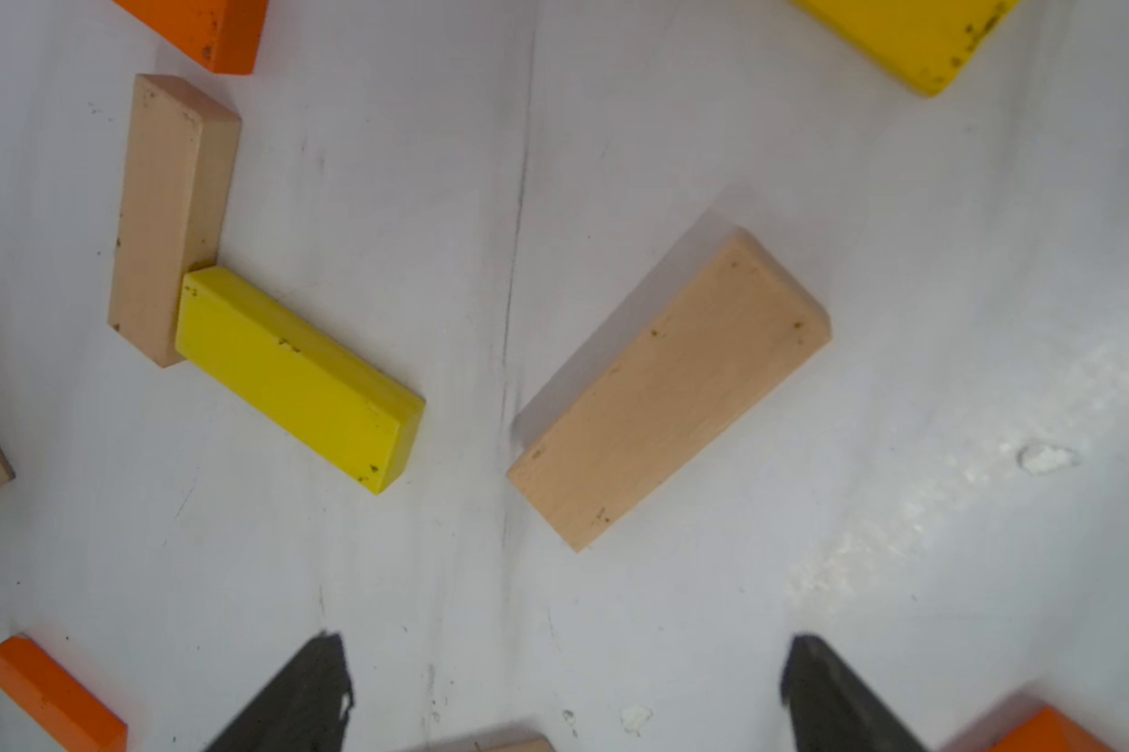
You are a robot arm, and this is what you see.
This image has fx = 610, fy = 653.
| width across the yellow block located at column 297, row 374 | 3.3 cm |
| straight-line distance the beige block located at column 670, row 388 to the yellow block located at column 297, row 374 | 12.0 cm |
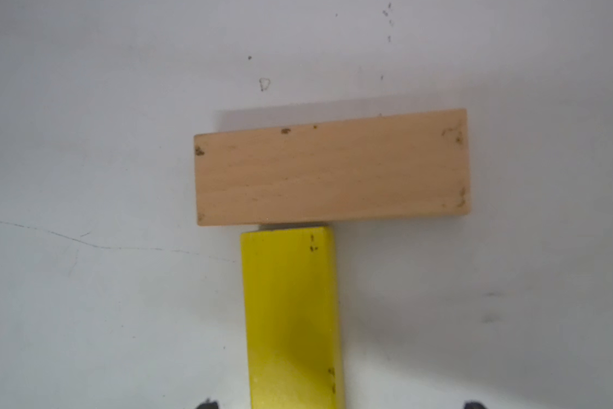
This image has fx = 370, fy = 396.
| straight-line distance the beige block located at column 330, row 168 to the yellow block located at column 293, row 371 | 6.3 cm |
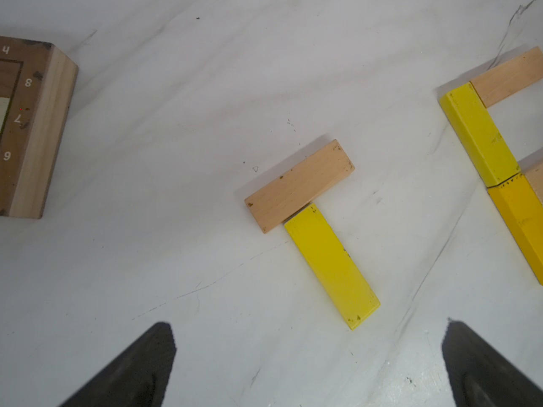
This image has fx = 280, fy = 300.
| straight-line distance the top beige plank located at column 511, row 75 to the loose beige plank located at column 299, row 187 | 23.0 cm |
